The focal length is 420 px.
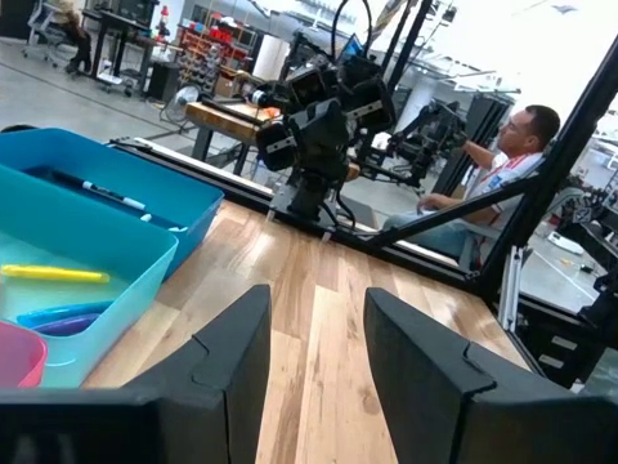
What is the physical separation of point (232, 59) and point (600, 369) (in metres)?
4.253

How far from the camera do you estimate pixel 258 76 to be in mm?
2310

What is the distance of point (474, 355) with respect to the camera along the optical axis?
7.1 centimetres

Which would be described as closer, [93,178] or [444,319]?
[93,178]

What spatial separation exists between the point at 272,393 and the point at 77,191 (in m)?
0.400

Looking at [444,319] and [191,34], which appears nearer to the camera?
[444,319]

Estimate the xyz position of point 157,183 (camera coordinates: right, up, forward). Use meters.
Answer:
(-0.210, 0.067, 0.567)

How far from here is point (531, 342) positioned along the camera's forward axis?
0.800 metres

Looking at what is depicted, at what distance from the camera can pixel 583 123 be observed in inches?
27.36

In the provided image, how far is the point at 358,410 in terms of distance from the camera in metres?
0.375

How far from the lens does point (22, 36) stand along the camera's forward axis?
4.496 metres

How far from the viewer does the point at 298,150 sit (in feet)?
1.950

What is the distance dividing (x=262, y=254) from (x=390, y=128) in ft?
0.812

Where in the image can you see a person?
[502, 154]

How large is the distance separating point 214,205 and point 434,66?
3.677 meters

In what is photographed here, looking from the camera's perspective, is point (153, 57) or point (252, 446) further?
point (153, 57)

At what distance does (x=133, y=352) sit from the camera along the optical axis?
33.0cm

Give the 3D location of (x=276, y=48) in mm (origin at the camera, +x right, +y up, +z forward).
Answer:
(-180, 992, 2254)
